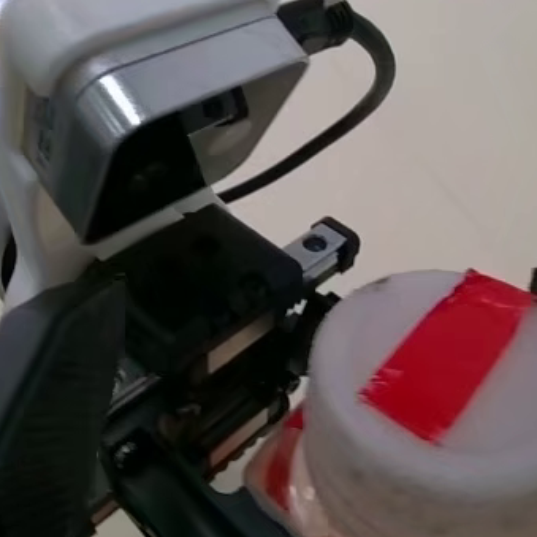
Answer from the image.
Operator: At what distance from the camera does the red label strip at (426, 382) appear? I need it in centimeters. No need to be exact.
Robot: 8
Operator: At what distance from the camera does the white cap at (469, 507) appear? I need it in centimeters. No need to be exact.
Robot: 7
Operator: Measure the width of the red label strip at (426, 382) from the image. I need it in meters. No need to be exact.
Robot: 0.01
